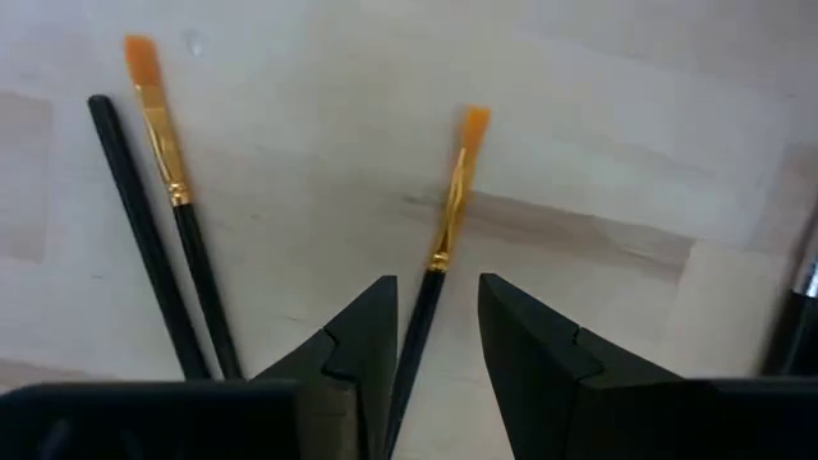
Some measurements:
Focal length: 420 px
To aim the arm at the plain black handle at (104,113), jog it 8.8 centimeters left and 4.6 centimeters up.
In its own frame, the gripper should go toward the thin paintbrush at (141,50) by 7.8 centimeters left and 6.1 centimeters up.
Depth-wise, along the approach, the plain black handle at (104,113) lies in front of the fingers by 1.3 centimeters.
The distance from the camera to the thin paintbrush at (141,50) is 10.5 centimeters.
